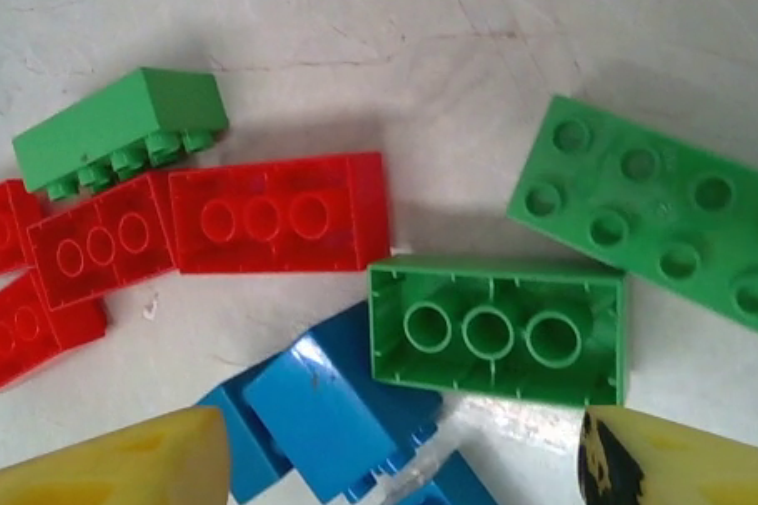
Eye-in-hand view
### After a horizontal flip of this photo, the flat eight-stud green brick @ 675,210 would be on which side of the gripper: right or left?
left

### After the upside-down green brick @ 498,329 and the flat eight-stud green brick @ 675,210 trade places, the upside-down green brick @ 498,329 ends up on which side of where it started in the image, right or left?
right

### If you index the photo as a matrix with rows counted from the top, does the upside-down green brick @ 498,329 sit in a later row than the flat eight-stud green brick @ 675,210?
yes

